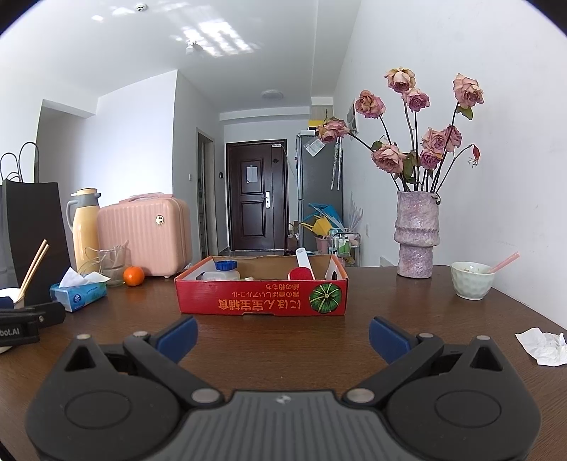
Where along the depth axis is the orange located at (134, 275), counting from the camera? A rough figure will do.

The orange located at (134, 275) sits about 66 centimetres away.

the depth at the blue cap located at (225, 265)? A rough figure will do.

Depth: 62 centimetres.

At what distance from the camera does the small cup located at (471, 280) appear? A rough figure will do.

Its depth is about 47 centimetres.

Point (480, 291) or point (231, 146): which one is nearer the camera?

Point (480, 291) is closer to the camera.

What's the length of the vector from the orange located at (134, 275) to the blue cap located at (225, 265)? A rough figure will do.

approx 29 centimetres

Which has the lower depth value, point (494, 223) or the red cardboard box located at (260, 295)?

The red cardboard box located at (260, 295) is closer to the camera.

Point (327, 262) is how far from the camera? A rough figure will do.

It's about 69 centimetres away.

